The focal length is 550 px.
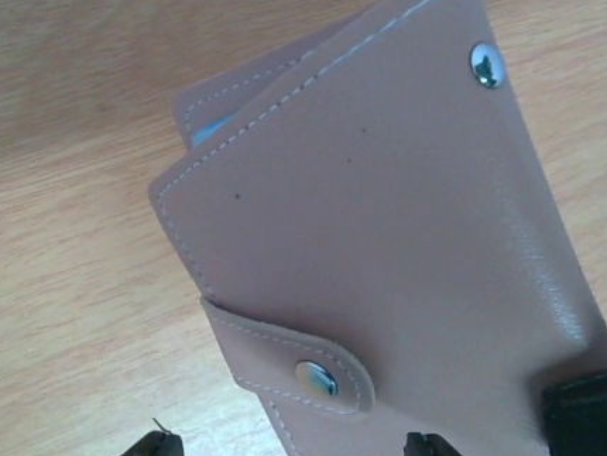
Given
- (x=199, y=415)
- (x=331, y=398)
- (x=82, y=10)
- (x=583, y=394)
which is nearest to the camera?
(x=583, y=394)

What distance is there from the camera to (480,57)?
8.2 cm

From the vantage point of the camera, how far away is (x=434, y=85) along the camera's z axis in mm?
84

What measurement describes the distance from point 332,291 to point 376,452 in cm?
3.8

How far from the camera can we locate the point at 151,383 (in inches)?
7.61

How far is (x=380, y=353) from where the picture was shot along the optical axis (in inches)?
4.05

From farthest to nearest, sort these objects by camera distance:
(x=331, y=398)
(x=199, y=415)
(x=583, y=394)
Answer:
1. (x=199, y=415)
2. (x=331, y=398)
3. (x=583, y=394)

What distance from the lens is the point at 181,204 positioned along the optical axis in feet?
0.375

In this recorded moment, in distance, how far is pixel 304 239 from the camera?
103mm

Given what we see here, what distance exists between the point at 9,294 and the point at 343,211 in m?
0.134

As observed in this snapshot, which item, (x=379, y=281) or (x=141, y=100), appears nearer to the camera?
(x=379, y=281)

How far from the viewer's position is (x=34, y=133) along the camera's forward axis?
6.95 inches

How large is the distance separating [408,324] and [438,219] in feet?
0.067

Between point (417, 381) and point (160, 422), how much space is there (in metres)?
0.127

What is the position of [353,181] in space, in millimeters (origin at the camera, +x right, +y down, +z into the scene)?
(8, -8, 93)

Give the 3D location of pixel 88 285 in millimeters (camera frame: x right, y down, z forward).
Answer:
(-73, 20, 185)

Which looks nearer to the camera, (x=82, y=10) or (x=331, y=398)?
(x=331, y=398)

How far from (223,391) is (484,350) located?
13.1cm

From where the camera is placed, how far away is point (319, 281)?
0.105 metres

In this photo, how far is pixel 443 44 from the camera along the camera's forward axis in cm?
8.2

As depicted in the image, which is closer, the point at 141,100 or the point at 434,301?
the point at 434,301

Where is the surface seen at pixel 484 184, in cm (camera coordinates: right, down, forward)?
(2.8, -0.7, 8.5)
